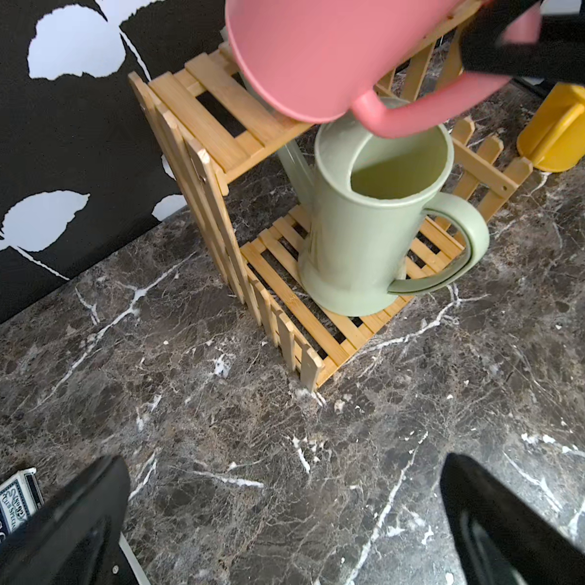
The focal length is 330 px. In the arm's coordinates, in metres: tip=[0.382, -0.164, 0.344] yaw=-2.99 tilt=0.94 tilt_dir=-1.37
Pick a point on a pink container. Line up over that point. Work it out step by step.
Pink container: pixel (314, 51)
Going straight down, the gripper lands at: (298, 462)
Gap right in the image ≈ 0.015 m
Gap up in the image ≈ 0.151 m
Image right, in the arm's axes = (cos(yaw), sin(yaw)) = (cos(-2.99), sin(-2.99)) = (-0.989, -0.151)
Image up, in the arm's axes = (-sin(yaw), cos(yaw)) = (0.151, -0.989)
Move = gap right * image right + gap up * image up = 0.015 * (-0.989, -0.151) + 0.151 * (0.151, -0.989) = (0.008, -0.152) m
Target = tip + move = (0.382, -0.164) + (0.008, -0.152) = (0.390, -0.316) m
Distance to move = sqrt(0.008^2 + (-0.152)^2) = 0.152 m
Lined up to begin with (within 0.02 m)? 0.152 >= 0.02, so no
